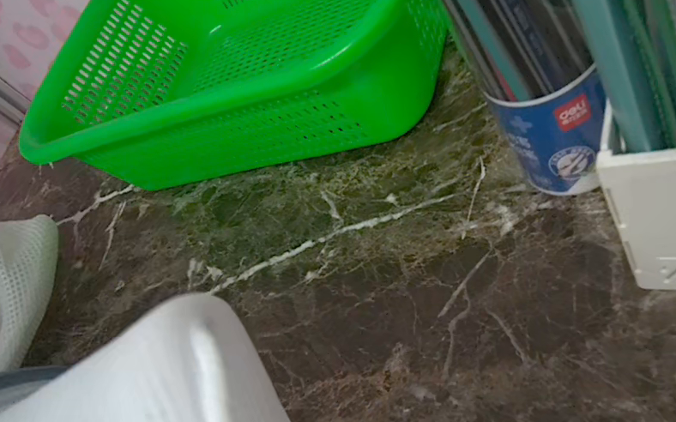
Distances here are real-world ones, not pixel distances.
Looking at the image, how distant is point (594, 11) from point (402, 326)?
7.93 inches

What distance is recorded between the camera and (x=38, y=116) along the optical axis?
1.746ft

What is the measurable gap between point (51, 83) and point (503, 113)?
42.7 cm

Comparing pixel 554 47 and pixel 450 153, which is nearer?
pixel 554 47

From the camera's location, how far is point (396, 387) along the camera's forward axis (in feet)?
0.989

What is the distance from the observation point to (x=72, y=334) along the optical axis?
0.519 m

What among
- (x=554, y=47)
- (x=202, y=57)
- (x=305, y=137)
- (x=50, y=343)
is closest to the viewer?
(x=554, y=47)

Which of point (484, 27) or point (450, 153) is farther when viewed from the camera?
point (450, 153)

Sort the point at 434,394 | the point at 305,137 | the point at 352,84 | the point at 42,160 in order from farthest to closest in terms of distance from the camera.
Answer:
the point at 42,160, the point at 305,137, the point at 352,84, the point at 434,394

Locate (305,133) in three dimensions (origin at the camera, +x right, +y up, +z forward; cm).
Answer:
(-1.8, 4.6, 40.5)

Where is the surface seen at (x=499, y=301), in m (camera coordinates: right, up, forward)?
(0.086, -0.045, 0.292)

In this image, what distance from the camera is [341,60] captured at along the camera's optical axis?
0.318m

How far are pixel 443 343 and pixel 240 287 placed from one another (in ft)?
0.579

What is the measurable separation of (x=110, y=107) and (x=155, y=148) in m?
0.144

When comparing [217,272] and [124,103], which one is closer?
[217,272]

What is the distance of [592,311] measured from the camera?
10.18 inches

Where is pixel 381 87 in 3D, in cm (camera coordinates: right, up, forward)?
(2.9, 6.7, 35.8)

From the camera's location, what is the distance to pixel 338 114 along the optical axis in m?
0.377

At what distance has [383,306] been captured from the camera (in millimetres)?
337

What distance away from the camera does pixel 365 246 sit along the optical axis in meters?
0.373

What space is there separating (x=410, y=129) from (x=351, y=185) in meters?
0.055

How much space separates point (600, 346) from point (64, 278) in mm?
496

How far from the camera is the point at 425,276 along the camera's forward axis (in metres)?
0.330
